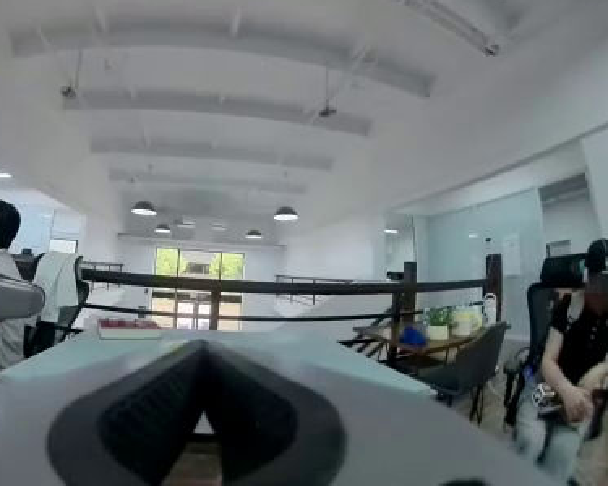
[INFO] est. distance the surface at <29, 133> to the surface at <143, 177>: 3.10 m.
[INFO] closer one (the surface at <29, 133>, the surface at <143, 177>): The surface at <29, 133>.
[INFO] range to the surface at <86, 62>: 1.90 m.
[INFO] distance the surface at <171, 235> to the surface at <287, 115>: 4.60 m.
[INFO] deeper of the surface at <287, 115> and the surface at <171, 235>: The surface at <171, 235>.
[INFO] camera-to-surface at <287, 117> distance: 4.06 m.
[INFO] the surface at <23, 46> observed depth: 1.08 m.
